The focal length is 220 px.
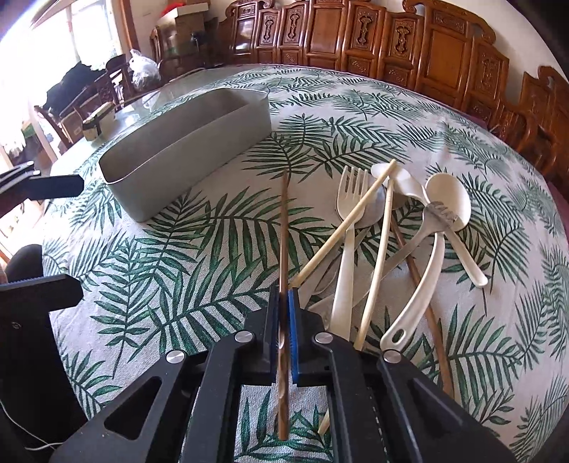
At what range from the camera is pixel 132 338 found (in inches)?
4.70

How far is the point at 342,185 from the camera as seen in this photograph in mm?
177

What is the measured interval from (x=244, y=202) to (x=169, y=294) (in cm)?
9.9

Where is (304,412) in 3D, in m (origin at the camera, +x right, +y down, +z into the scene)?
(0.012, 0.095, 0.094)

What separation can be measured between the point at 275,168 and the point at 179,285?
14.2 cm

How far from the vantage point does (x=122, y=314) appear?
0.130 meters

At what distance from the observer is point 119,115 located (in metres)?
0.506

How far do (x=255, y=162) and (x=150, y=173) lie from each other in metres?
0.108

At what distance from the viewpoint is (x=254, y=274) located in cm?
14.7

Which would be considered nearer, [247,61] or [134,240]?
[134,240]

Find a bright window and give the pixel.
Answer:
(42, 53)

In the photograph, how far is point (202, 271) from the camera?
0.151 meters

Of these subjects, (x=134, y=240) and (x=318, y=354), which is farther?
(x=134, y=240)

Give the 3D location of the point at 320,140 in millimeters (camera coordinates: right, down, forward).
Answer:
(45, -120, 242)

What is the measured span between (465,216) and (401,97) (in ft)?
1.288

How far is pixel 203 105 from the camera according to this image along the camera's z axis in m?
0.264

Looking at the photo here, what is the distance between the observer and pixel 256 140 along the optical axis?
24.1 centimetres

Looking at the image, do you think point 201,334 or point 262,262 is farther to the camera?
point 262,262
